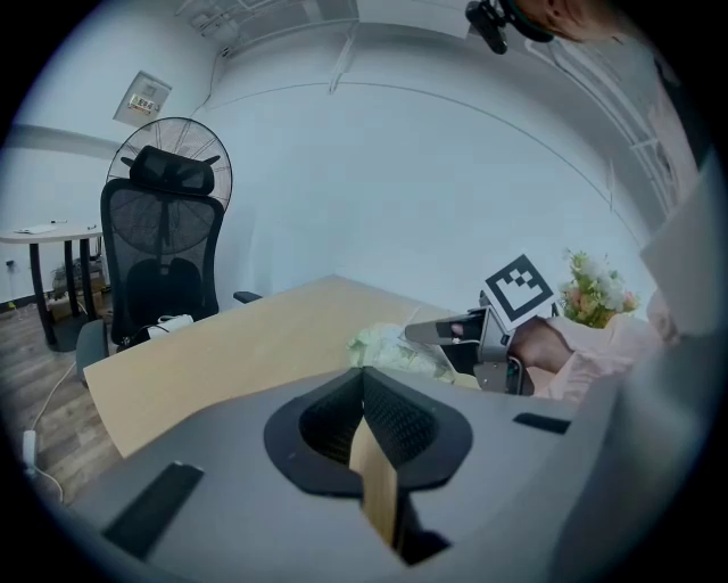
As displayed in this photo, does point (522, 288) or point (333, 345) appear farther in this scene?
point (333, 345)

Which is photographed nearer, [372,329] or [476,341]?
[476,341]

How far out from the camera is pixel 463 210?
85.6 cm

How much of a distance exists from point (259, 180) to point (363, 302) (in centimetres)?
115.2

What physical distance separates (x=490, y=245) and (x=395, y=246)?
1.907ft

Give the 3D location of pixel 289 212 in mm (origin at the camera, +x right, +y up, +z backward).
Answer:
(-466, 485, -1002)

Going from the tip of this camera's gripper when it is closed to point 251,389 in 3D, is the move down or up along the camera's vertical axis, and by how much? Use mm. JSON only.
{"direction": "down", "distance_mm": 67}

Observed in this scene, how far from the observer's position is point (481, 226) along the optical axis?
854 mm

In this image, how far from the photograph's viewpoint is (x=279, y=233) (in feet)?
3.391

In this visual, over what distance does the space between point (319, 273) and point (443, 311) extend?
29.55 inches

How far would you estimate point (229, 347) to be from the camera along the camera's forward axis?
20.8cm

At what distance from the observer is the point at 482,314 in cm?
16.6

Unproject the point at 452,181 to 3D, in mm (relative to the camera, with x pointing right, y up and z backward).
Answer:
(522, 618, -837)

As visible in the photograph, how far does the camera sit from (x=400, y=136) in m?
0.829

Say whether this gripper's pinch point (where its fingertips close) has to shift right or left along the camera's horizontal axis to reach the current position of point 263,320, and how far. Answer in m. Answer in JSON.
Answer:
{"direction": "left", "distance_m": 0.203}

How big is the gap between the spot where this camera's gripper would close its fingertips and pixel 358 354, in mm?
152

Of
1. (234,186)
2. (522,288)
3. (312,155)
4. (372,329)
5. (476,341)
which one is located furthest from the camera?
(234,186)

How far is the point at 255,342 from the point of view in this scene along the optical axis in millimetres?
244

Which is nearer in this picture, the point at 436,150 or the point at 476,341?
the point at 476,341

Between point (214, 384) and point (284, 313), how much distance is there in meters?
0.226

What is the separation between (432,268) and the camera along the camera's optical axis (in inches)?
36.81

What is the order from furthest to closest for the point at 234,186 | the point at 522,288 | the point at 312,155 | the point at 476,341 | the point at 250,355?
the point at 234,186 > the point at 312,155 > the point at 250,355 > the point at 476,341 > the point at 522,288

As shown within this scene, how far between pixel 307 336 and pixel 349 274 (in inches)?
28.19

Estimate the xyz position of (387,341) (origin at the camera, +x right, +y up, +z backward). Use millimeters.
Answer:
(38, -81, -254)

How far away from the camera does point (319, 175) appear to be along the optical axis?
0.939 meters

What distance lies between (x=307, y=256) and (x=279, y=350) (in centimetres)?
85.8

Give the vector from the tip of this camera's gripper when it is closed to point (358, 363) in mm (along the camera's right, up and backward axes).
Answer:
(-13, -64, -143)
